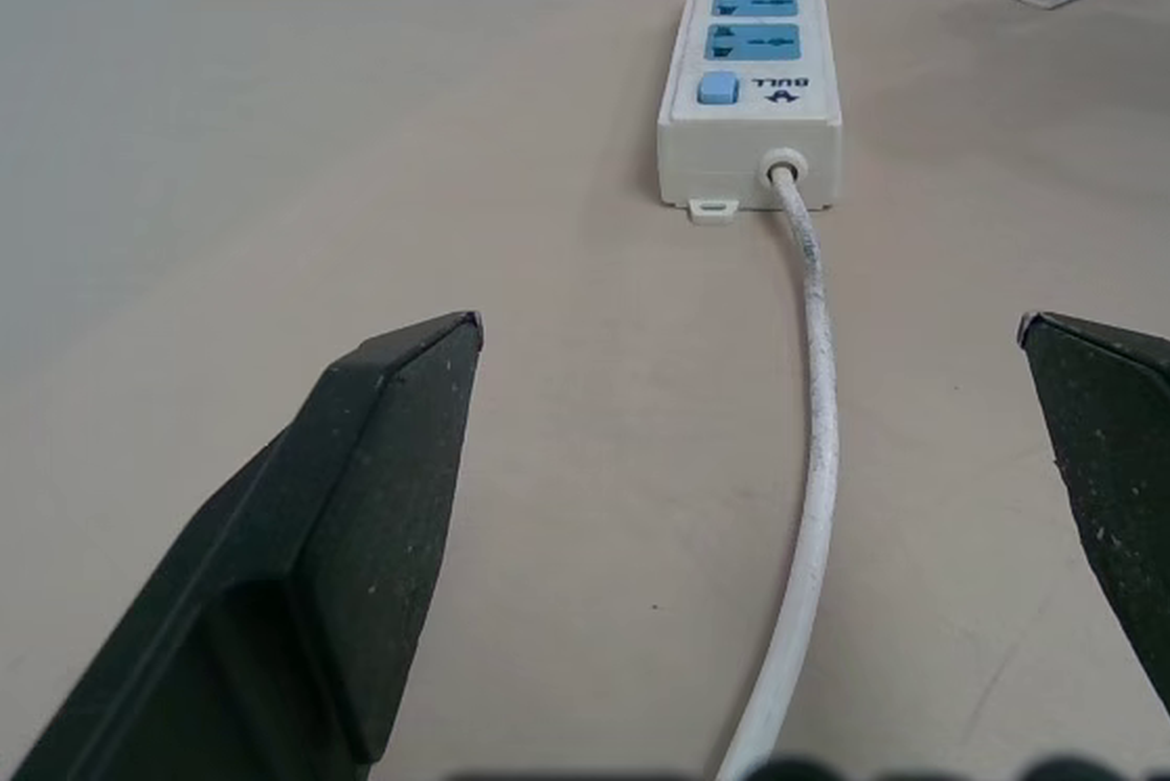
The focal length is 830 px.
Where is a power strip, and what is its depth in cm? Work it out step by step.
Position in the image: (750, 105)
Opposite edges: (666, 85), (836, 85)
Apparent span = 836 - 666 = 170 px
True span ~ 5.3 cm
Distance from the camera = focal length * true span / apparent span = 830 * 5.3 / 170 = 25.9 cm
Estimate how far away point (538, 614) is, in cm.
16.2
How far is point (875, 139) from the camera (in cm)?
29.8
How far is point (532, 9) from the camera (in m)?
0.423
